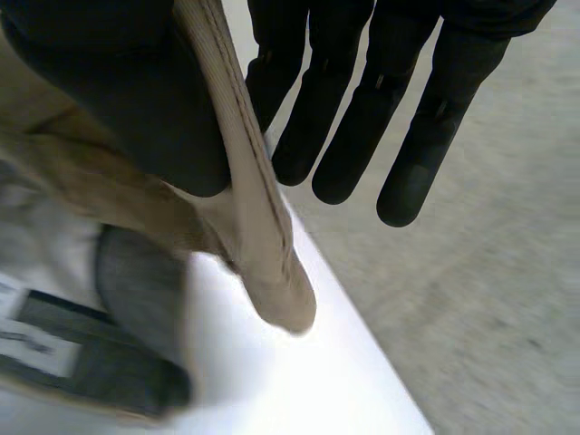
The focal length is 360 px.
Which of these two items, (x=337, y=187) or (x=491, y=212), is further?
(x=491, y=212)

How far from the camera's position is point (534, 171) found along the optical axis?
0.477 m

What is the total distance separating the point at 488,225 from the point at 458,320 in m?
0.137

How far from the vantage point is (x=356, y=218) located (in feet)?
1.950

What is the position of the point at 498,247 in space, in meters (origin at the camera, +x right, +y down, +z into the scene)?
(0.285, 0.045, 0.477)

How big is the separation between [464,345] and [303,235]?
28.7cm

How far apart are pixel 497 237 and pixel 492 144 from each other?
0.137 meters

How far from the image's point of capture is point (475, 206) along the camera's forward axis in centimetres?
50.5

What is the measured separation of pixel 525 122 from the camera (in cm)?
49.8

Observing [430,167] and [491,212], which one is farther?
[491,212]

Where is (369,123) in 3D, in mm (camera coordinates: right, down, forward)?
(31, -34, 133)

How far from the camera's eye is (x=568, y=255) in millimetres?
436

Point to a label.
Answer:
(54,354)

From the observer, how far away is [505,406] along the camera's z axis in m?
0.431

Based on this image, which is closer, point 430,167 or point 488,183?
point 430,167

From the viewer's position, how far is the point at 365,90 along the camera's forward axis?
133 millimetres

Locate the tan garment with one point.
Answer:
[249, 208]

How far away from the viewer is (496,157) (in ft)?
1.661

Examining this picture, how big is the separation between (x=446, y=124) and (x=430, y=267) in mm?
440
